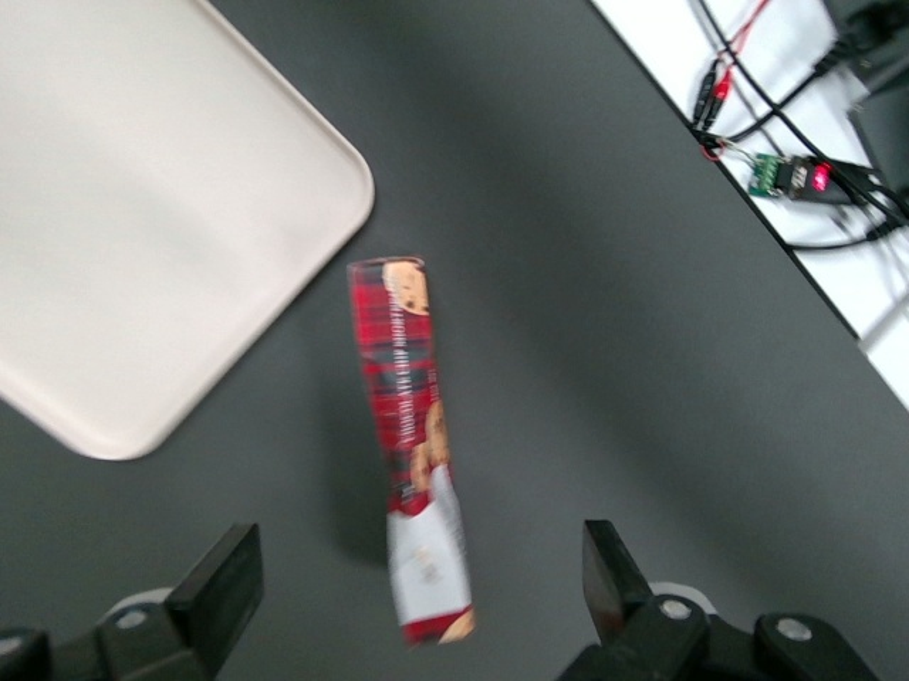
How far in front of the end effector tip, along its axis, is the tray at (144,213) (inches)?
Around 8.7 in to go.
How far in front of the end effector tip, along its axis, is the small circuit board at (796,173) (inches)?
Around 11.1 in to go.
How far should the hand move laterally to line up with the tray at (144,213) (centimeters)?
About 19.5 cm to the left.
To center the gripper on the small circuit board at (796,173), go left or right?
From what I can see, right.
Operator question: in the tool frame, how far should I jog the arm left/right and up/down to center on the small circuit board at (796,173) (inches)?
Move 10.7 in to the right and 5.6 in up.
